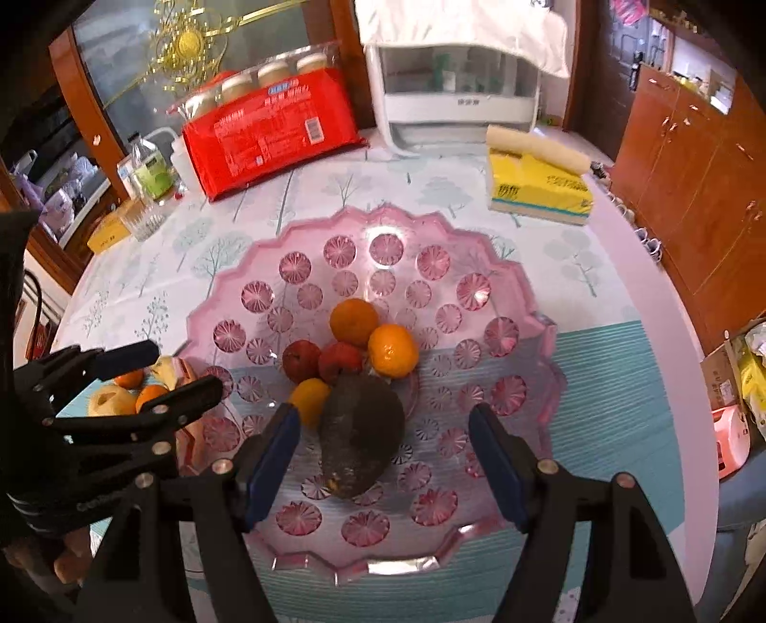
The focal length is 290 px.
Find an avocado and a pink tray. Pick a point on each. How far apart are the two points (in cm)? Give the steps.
Avocado: at (361, 431), depth ≈ 16.3 cm
Pink tray: at (526, 335), depth ≈ 18.0 cm
Offset in the image plane ≈ 12.2 cm
Depth offset = 18.0 − 16.3 = 1.7 cm
Distance = √(offset in the image plane² + depth offset²) = √(12.2² + 1.7²) = 12.3 cm
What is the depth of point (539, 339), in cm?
17.0
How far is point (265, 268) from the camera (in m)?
0.242
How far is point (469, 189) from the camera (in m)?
0.354
